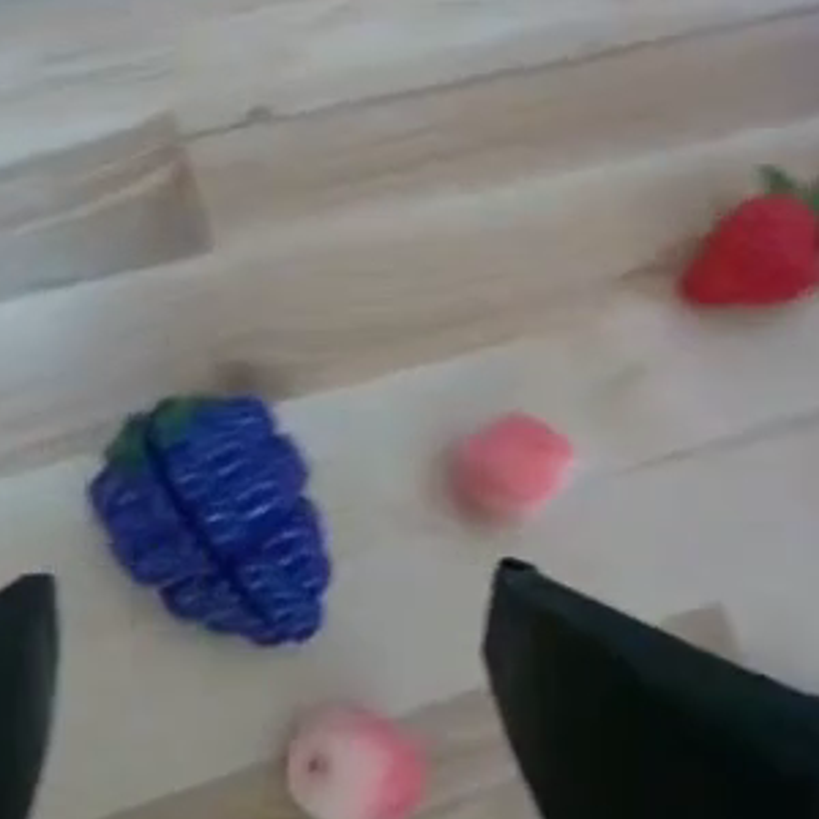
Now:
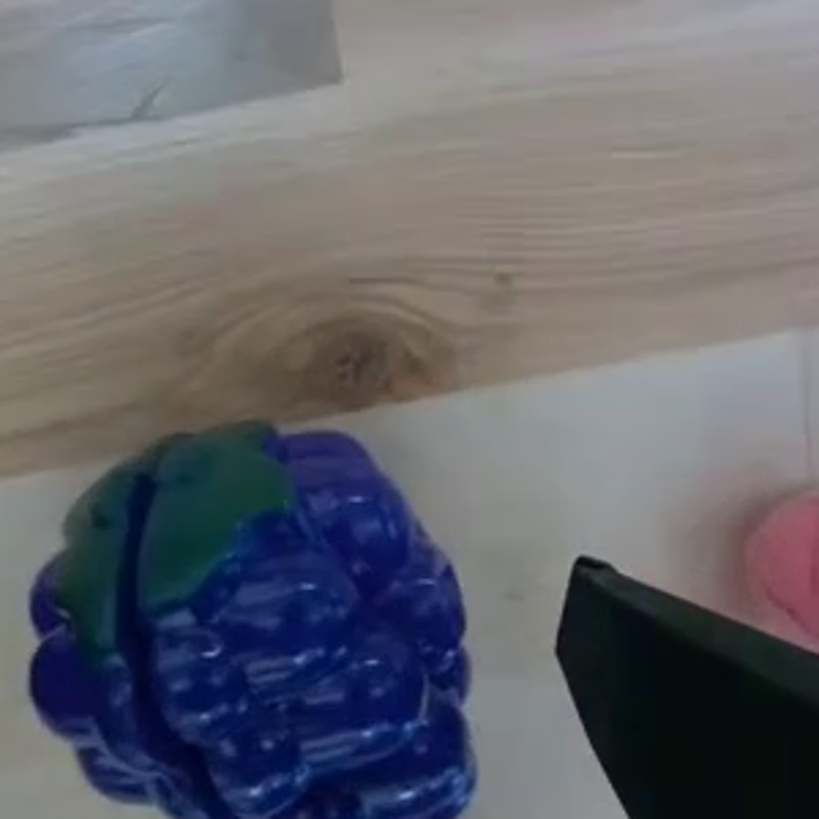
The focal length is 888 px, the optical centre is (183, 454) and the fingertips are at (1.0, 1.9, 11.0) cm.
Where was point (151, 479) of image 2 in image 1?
[151, 419]
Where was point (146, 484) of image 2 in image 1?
[149, 421]
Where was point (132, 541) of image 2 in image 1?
[150, 441]
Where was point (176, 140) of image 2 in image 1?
[133, 282]
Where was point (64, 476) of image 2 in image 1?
[85, 459]
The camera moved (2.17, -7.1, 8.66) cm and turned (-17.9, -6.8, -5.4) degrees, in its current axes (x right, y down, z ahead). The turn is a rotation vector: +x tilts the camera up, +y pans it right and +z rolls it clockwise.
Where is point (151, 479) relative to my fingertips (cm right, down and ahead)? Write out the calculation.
Match in image 1: (151, 419)
Lens distortion: small
Without the rotation = (151, 419) rotated by (17.9, 6.8, 5.4) degrees = (276, 130)
Disparity in y = 130 - 479 = -349 px
Pixels from centre = 130 - 454 = -324 px
Depth = (focal length · move down - pixels from centre · move ahead) / disparity = (888 · (-7.1) - (-324) · 8.66) / (-349) = (-6304.8 - (-2805.84)) / (-349) = -3498.96 / (-349) = 10.0 cm
Right of the camera = (x - centre x) · depth / focal length = (151 - 183) · 10.0 / 888 = -0.4 cm
Down from the camera = (y - centre y) · depth / focal length = (479 - 454) · 10.0 / 888 = 0.3 cm
Offset = (right, down, depth) - fingertips = (-0.4, 0.3, 10.0) - (1.0, 1.9, 11.0) = (-1.4, -1.6, -1.0) cm
Would closing now pinch that exact spot? no
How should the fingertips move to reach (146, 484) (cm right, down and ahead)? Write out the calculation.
Match in image 1: (149, 421)
Lens distortion: small
Without the rotation = (149, 421) rotated by (17.9, 6.8, 5.4) degrees = (274, 132)
Disparity in y = 132 - 484 = -352 px
Pixels from centre = 132 - 454 = -322 px
Depth = (focal length · move down - pixels from centre · move ahead) / disparity = (888 · (-7.1) - (-322) · 8.66) / (-352) = (-6304.8 - (-2788.52)) / (-352) = -3516.28 / (-352) = 10.0 cm
Right of the camera = (x - centre x) · depth / focal length = (146 - 183) · 10.0 / 888 = -0.4 cm
Down from the camera = (y - centre y) · depth / focal length = (484 - 454) · 10.0 / 888 = 0.3 cm
Offset = (right, down, depth) - fingertips = (-0.4, 0.3, 10.0) - (1.0, 1.9, 11.0) = (-1.4, -1.6, -1.0) cm
Would closing now pinch that exact spot? no
